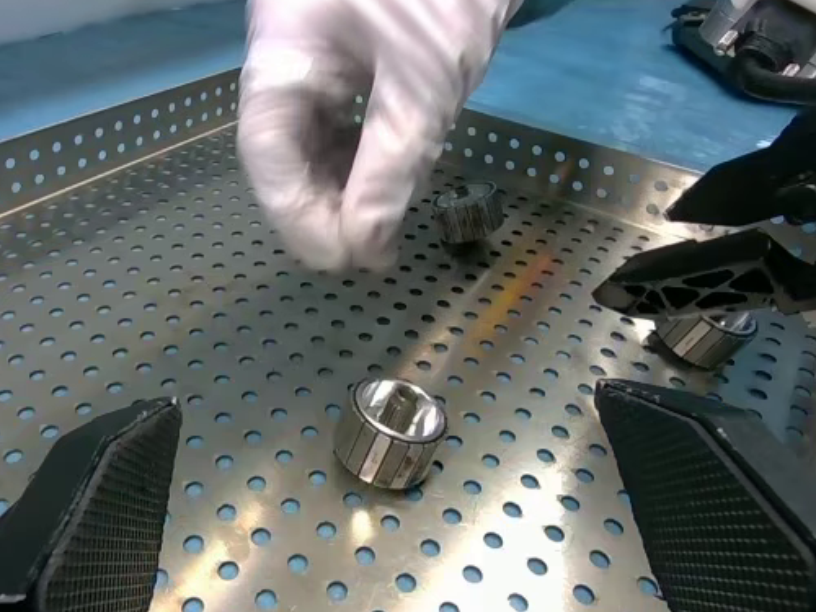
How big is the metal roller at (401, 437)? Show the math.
Physical span ≈ 3.3 cm
Edge pixels: (345, 414), (435, 452)
Span in pixels = √((435 - 345)² + (452 - 414)²) = 98 px
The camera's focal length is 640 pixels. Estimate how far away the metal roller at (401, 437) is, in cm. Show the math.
Distance from the camera = focal length × physical span / span in pixels = 640 × 3.3 / 98 = 21.6 cm
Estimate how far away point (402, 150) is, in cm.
20.1
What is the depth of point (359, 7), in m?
0.192
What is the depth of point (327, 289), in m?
0.308
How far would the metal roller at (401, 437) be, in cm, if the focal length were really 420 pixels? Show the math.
Distance from the camera = focal length × physical span / span in pixels = 420 × 3.3 / 98 = 14.1 cm
